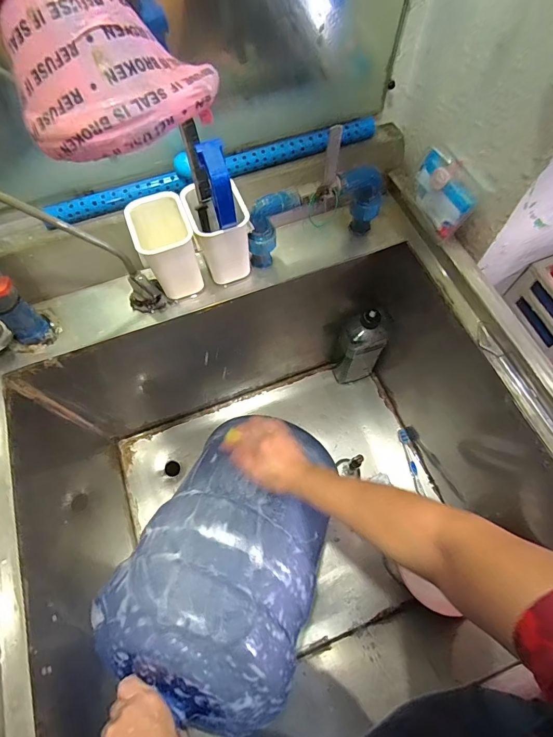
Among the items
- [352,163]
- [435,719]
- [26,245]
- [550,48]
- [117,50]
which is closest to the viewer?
[117,50]

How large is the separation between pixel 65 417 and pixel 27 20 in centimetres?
63.8

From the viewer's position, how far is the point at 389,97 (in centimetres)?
58.4

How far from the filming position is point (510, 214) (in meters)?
0.48

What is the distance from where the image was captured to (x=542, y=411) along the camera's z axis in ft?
1.54

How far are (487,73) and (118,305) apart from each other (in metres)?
0.54

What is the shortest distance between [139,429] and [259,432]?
1.287 ft

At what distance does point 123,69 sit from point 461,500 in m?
0.86

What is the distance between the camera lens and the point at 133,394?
3.038ft

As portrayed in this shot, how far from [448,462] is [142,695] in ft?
2.16

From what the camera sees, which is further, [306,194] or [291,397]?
[291,397]

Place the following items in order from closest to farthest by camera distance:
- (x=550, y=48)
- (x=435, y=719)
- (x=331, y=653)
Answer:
(x=435, y=719) < (x=550, y=48) < (x=331, y=653)

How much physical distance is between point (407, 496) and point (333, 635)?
45.9 centimetres

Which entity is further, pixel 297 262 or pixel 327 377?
pixel 327 377

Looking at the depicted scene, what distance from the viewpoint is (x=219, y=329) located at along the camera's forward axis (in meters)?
0.91

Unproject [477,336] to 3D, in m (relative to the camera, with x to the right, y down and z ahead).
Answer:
(0.271, -0.044, 0.521)

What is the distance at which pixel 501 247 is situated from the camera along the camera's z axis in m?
0.55

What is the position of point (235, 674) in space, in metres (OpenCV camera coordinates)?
(-0.042, 0.312, 0.396)

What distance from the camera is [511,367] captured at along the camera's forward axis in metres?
0.50

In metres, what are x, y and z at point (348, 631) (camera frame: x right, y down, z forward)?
(0.131, 0.478, 0.704)

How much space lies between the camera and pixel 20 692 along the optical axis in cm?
37.9

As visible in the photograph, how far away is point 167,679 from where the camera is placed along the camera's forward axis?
40.7 cm

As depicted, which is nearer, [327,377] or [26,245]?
[26,245]
